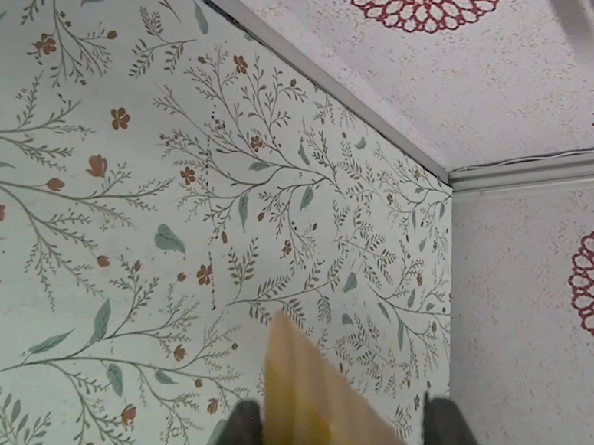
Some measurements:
How far does the spot at <581, 403> sit from the spot at <419, 356>? (Unit: millimetres) A rough figure will do.
242 millimetres.
Find the depth of the tan block @ <334, 443>. (Unit: millimetres) A rough figure will do.
90 millimetres.
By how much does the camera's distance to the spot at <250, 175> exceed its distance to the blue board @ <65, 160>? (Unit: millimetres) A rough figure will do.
I can't find the blue board in this picture.
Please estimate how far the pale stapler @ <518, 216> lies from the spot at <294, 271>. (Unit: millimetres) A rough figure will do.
There isn't a pale stapler in this view.
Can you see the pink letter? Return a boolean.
False
